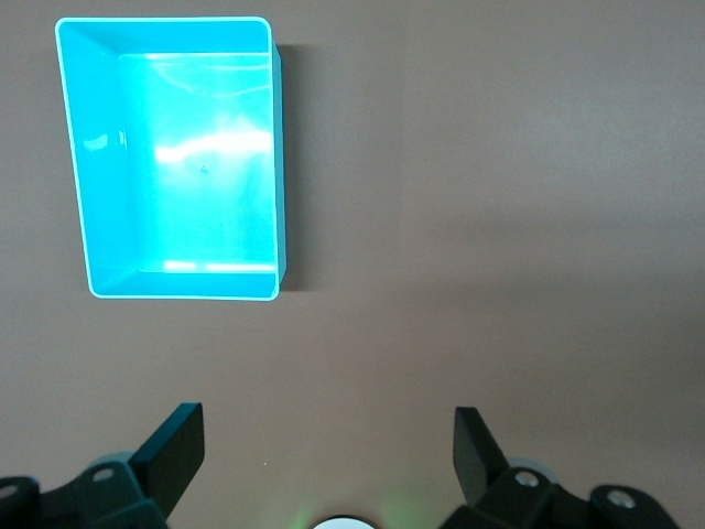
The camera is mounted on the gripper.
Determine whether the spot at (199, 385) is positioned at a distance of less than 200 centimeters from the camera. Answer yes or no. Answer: yes
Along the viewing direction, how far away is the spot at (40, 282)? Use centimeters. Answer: Estimated at 63.2 centimeters.
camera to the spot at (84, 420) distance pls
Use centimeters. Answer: 67.8 centimeters.
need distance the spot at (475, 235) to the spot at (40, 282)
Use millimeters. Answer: Roughly 645 millimeters.
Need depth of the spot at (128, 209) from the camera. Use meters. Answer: Somewhere near 0.601 meters.
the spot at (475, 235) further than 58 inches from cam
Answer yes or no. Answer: no
